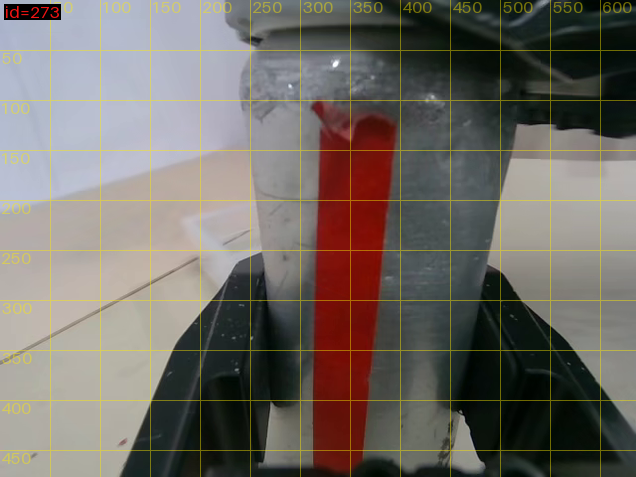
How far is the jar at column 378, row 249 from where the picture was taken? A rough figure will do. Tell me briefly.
Somewhere near 6 cm.
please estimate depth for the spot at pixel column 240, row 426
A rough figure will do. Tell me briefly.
6 cm.
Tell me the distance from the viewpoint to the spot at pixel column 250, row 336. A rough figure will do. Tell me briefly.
It's roughly 6 cm from the lens.
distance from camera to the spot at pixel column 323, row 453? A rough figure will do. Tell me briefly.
8 cm or so.
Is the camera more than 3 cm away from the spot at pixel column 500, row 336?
yes
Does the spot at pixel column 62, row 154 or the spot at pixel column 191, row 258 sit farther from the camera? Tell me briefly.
The farther one is the spot at pixel column 62, row 154.
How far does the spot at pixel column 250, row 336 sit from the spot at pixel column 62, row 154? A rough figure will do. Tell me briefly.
They're about 66 cm apart.
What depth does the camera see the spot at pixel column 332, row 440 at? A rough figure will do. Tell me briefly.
7 cm.
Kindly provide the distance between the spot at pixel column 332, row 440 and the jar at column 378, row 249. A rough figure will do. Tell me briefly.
They're about 4 cm apart.
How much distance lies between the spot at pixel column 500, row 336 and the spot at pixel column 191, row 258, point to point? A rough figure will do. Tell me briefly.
Estimated: 31 cm.
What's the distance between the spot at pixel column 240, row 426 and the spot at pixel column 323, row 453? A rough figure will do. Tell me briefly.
Estimated: 2 cm.
